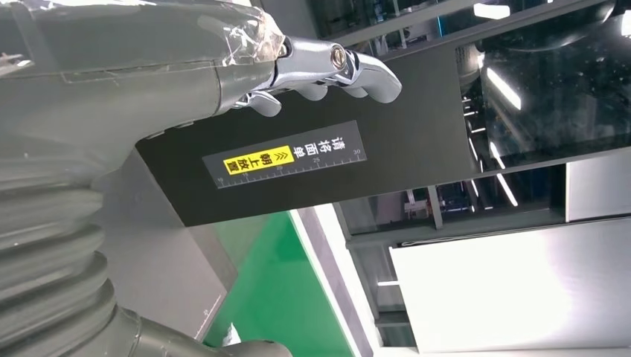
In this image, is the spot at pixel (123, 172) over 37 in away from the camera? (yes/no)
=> No.
